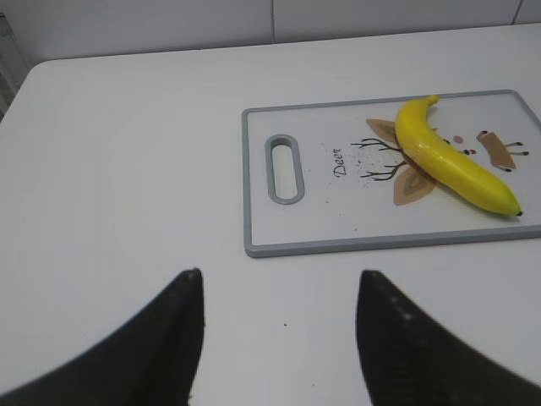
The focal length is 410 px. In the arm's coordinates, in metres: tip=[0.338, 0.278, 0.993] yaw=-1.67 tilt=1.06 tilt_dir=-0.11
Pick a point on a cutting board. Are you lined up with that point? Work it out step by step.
Cutting board: at (359, 198)
Going straight down, the gripper lands: below the image
Gap right in the image: about 0.092 m
Gap up in the image: about 0.230 m
Image right, in the arm's axes = (cos(yaw), sin(yaw)) = (cos(-1.67), sin(-1.67)) = (-0.099, -0.995)
Image up, in the arm's axes = (-sin(yaw), cos(yaw)) = (0.995, -0.099)
Move = gap right * image right + gap up * image up = 0.092 * (-0.099, -0.995) + 0.230 * (0.995, -0.099) = (0.220, -0.114) m
Goal = tip + move = (0.338, 0.278) + (0.220, -0.114) = (0.558, 0.164) m
Distance to move = sqrt(0.220^2 + (-0.114)^2) = 0.248 m
Lined up (within 0.02 m)? 0.248 >= 0.02, so no
